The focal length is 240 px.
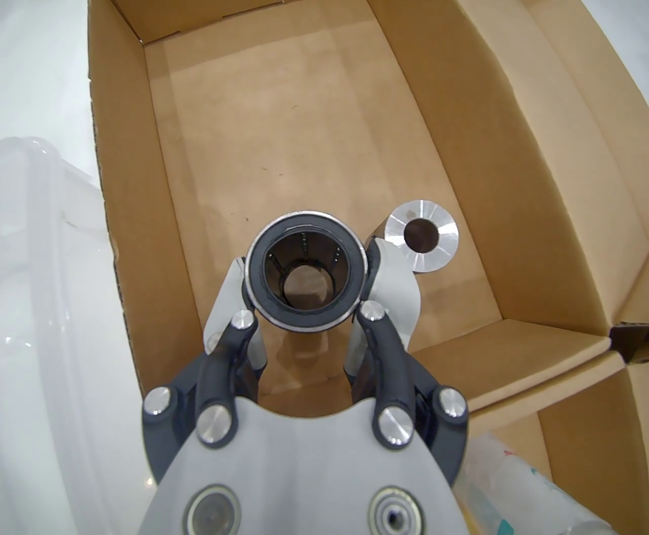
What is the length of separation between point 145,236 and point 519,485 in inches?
8.72

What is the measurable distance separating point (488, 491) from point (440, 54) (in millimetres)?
249

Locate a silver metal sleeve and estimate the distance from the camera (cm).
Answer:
(424, 234), 12.7 cm

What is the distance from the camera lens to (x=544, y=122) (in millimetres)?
118

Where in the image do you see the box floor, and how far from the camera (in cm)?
(284, 126), 18.5 cm

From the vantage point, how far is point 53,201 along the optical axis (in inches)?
3.24

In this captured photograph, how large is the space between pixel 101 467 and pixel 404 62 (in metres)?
0.287

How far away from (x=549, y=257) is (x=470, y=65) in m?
0.118

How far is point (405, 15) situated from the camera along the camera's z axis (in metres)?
0.164

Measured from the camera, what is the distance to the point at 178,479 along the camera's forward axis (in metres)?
0.048

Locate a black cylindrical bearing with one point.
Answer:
(305, 242)

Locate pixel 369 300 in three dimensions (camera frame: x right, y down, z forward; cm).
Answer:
(2.1, 1.6, 9.2)

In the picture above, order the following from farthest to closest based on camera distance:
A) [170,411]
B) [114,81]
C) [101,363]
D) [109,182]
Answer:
[114,81]
[109,182]
[101,363]
[170,411]

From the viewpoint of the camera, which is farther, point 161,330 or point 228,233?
point 228,233

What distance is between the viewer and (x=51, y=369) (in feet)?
0.237

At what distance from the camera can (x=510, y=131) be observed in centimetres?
12.2

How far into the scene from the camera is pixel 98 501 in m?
0.068

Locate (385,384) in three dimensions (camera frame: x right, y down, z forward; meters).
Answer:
(0.020, 0.035, 0.066)

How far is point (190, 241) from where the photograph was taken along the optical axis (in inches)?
6.83

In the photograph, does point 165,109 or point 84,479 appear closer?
point 84,479
